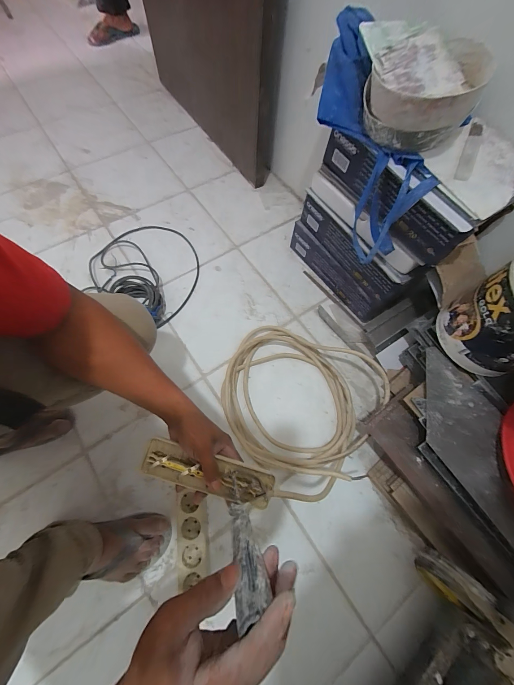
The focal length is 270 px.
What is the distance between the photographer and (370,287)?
0.649 metres

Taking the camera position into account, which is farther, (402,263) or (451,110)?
(402,263)

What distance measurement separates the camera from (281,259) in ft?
2.760

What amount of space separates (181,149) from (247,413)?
1.036 meters

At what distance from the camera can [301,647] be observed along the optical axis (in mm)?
482

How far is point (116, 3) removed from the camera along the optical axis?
1344mm

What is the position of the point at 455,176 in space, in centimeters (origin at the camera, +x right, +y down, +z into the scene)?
(32.4, -27.0, 43.8)

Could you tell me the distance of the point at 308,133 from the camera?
893 mm

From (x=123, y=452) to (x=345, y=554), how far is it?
20.38 inches

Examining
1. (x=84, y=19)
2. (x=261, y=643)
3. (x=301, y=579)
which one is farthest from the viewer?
(x=84, y=19)

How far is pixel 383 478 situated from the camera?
59.4cm

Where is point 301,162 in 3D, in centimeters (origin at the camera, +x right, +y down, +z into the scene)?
(16.5, -66.4, 99.1)

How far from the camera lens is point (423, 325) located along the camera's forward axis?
2.029 ft

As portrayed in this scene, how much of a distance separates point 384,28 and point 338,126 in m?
0.137

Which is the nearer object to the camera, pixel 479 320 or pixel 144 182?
pixel 479 320

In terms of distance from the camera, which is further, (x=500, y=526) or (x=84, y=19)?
(x=84, y=19)

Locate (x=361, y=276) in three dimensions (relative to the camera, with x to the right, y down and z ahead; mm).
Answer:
(257, -163, 660)

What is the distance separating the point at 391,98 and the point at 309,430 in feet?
2.016

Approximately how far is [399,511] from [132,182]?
127.2 cm

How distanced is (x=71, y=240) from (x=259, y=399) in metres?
0.761

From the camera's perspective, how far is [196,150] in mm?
1032

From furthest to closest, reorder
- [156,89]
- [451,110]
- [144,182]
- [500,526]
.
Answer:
[156,89]
[144,182]
[500,526]
[451,110]

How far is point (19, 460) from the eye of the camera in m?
0.598
